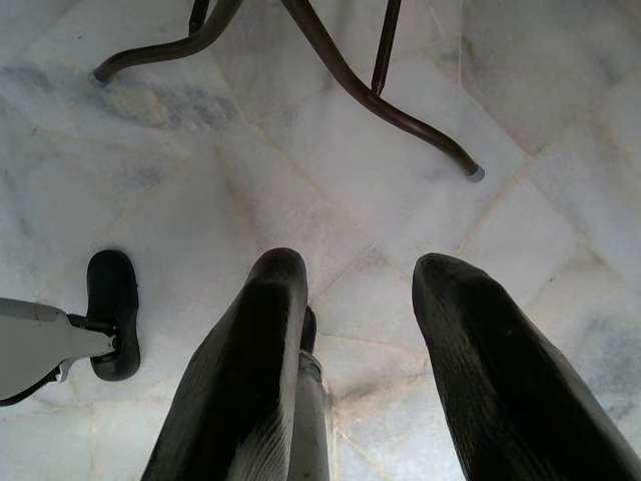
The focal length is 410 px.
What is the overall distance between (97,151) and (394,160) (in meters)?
0.486

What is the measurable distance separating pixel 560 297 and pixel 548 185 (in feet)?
0.613

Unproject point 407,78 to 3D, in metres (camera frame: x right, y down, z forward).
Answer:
(0.150, -0.273, 0.684)

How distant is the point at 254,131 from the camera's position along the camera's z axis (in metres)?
0.664

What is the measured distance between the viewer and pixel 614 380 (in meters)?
0.652

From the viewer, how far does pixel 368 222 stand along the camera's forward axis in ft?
2.155

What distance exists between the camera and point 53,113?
660mm

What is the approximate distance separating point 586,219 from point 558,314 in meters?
0.167

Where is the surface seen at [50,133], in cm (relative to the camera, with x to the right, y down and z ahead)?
(-44.0, -17.3, 65.7)

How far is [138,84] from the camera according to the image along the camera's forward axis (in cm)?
66.7

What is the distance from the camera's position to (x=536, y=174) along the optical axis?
2.225 ft

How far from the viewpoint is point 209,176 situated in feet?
2.151

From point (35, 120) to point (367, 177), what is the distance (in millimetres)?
553

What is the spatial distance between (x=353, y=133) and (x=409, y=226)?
0.590 feet

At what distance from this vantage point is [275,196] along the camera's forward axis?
656mm

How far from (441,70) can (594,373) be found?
563 millimetres

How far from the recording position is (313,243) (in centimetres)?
65.2

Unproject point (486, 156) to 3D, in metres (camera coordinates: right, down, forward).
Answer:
(0.282, -0.138, 0.677)
